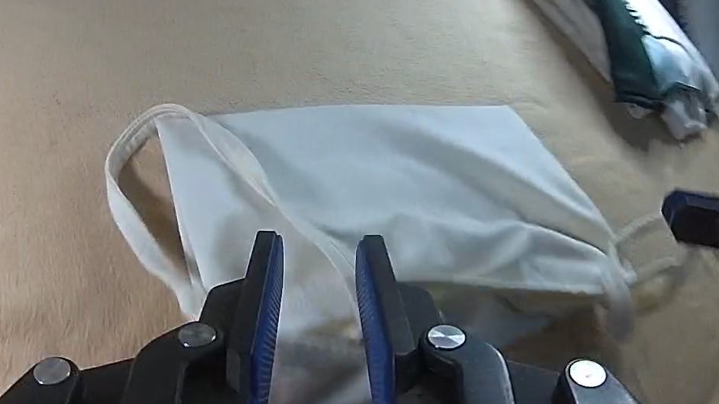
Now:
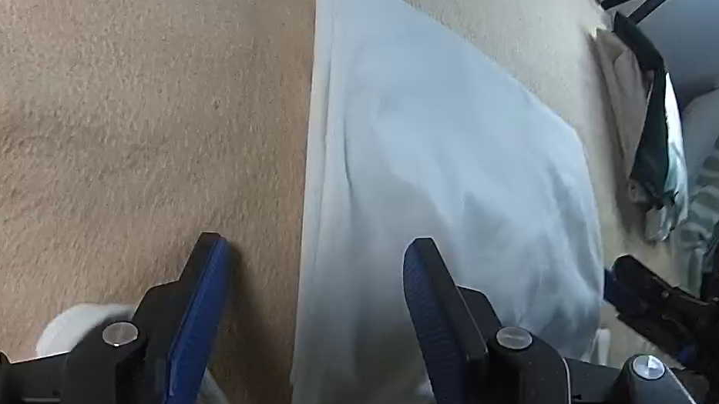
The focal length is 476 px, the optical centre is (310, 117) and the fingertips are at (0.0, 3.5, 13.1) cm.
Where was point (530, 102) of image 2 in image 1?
[424, 115]
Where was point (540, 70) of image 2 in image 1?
[450, 72]
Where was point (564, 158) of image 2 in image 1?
[486, 142]
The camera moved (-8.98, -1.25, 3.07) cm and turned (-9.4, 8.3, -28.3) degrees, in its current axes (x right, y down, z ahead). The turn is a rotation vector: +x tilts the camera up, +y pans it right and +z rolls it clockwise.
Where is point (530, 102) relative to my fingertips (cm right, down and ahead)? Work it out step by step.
Same point in image 1: (424, 115)
Lens distortion: too large to triangulate
Depth by eye ≈ 24.9 cm
Right of the camera ≈ 12.5 cm
Down from the camera ≈ -0.8 cm
Offset = (right, down, depth) - fingertips = (12.5, -0.8, 24.9) - (0.0, 3.5, 13.1) = (12.5, -4.3, 11.8) cm
Between the fingers? no
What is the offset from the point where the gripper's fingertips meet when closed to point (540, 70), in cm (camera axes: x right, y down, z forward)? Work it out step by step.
Same point in image 1: (450, 72)
Lens distortion: too large to triangulate
Depth by eye ≈ 30.3 cm
Right of the camera ≈ 16.0 cm
Down from the camera ≈ -3.3 cm
Offset = (right, down, depth) - fingertips = (16.0, -3.3, 30.3) - (0.0, 3.5, 13.1) = (16.0, -6.8, 17.2) cm
Between the fingers? no
